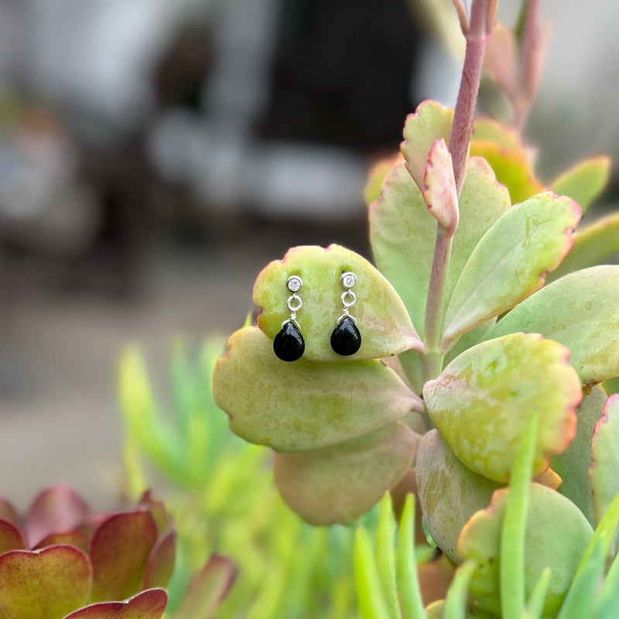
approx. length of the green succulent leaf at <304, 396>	6 cm
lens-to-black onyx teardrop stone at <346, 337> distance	31 cm
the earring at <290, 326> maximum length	2 cm
